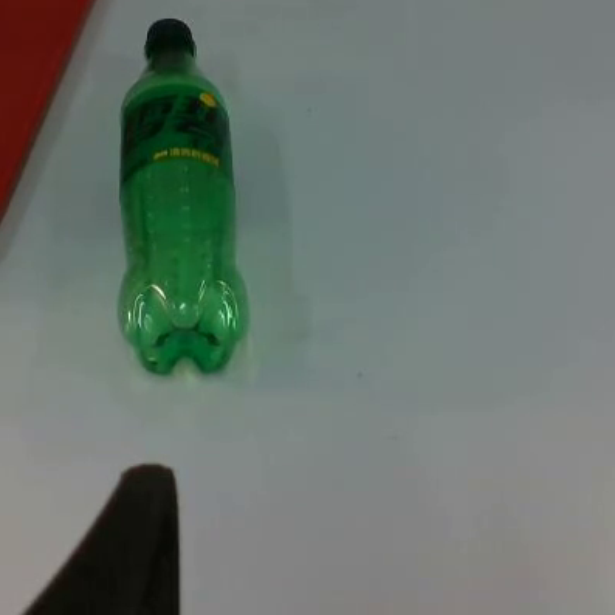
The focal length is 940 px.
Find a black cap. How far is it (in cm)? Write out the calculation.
Location: (169, 33)
Edge pixels: (148, 39), (191, 36)
Size in the image = sqrt((191 - 148)^2 + (39 - 36)^2) = 43 px
True size ≈ 2.6 cm
Depth = focal length * true size / size in the image = 940 * 2.6 / 43 = 56.8 cm
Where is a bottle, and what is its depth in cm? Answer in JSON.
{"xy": [183, 301], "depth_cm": 43.8}
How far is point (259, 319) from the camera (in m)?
0.483
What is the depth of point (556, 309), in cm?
48.4
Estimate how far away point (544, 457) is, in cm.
42.9
